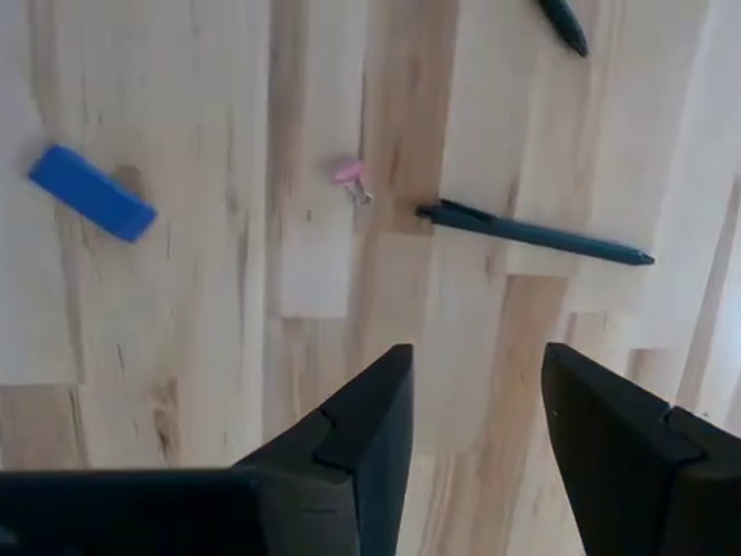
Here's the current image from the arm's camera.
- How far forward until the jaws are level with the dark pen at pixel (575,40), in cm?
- 18.4cm
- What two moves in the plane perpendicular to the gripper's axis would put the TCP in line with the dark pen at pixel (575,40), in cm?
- right by 5.7cm / up by 8.0cm
